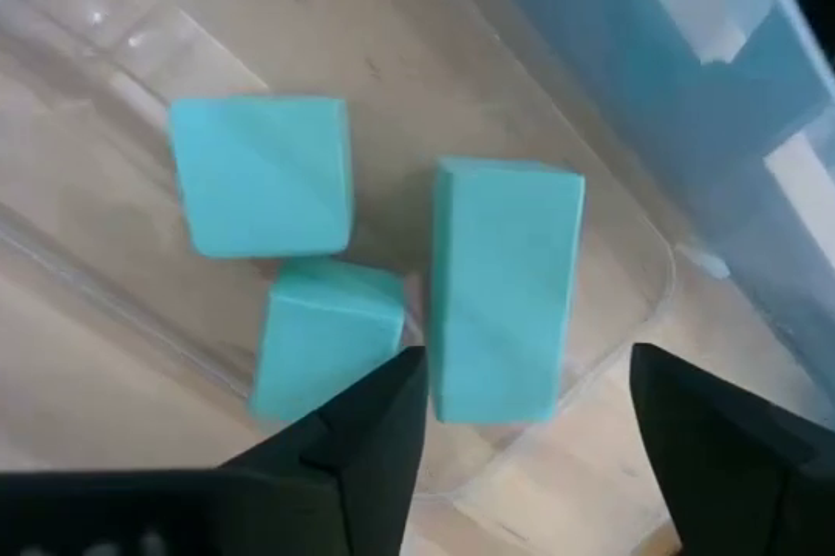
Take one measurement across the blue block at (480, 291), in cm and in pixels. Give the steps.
Physical size: about 3.3 cm
Endpoints: (431, 289), (570, 296)
Size in the image = sqrt((570 - 431)^2 + (296 - 289)^2) = 139 px
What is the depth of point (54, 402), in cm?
14.1
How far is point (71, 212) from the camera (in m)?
0.127
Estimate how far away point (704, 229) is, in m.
0.160
